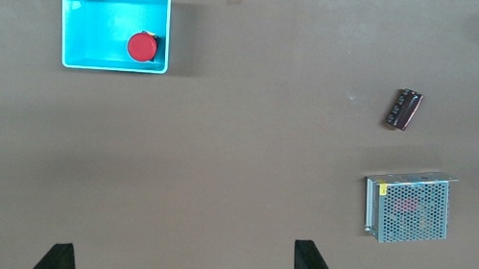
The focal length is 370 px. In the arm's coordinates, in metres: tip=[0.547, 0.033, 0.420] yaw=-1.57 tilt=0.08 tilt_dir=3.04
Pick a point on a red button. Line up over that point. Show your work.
Red button: at (142, 43)
Where the gripper would land: (206, 103)
Offset right in the image ~ -0.081 m
Offset up in the image ~ 0.094 m
Image right, in the arm's axes = (cos(yaw), sin(yaw)) = (cos(-1.57), sin(-1.57)) = (0.001, -1.000)
Image up, in the arm's axes = (-sin(yaw), cos(yaw)) = (1.000, 0.001)
Move = offset right * image right + offset up * image up = -0.081 * (0.001, -1.000) + 0.094 * (1.000, 0.001) = (0.094, 0.081) m
Goal = tip + move = (0.547, 0.033) + (0.094, 0.081) = (0.641, 0.114) m
Distance to move = sqrt(0.094**2 + 0.081**2) = 0.124 m
Lined up before the move (within 0.02 m)? 0.124 >= 0.02, so no
